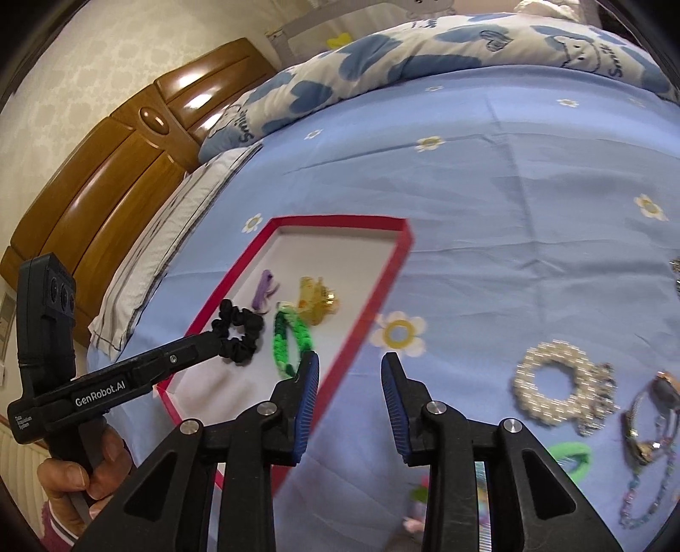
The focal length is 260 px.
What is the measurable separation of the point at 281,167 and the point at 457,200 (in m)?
0.42

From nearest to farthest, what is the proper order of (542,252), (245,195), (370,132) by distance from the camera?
(542,252) → (370,132) → (245,195)

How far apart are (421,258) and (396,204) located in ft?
0.30

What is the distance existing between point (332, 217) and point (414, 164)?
143 millimetres

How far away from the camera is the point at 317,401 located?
0.18 meters

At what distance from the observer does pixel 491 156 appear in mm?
264

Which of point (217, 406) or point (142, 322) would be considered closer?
point (217, 406)

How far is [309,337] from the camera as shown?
23.1 cm

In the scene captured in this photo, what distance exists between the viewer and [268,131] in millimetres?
748

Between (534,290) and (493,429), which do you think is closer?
(493,429)

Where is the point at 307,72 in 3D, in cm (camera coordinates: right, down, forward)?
(-12.4, -71.0, 62.2)

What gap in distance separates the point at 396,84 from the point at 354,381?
2.576 ft

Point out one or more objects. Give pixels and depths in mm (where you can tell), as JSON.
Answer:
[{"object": "green hair tie", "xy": [568, 452]}, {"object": "wooden headboard", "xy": [111, 170]}, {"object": "pillow", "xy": [170, 238], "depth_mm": 549}, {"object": "blue-and-white duvet", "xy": [424, 47]}, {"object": "pearl scrunchie", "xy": [556, 391], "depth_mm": 121}]

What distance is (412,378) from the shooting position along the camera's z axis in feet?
0.58

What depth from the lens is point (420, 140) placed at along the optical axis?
0.35 m

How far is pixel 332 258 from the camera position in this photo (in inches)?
11.37

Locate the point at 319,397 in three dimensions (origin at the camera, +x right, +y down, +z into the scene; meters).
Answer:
(-0.019, 0.075, 0.176)

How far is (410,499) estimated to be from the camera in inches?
4.90
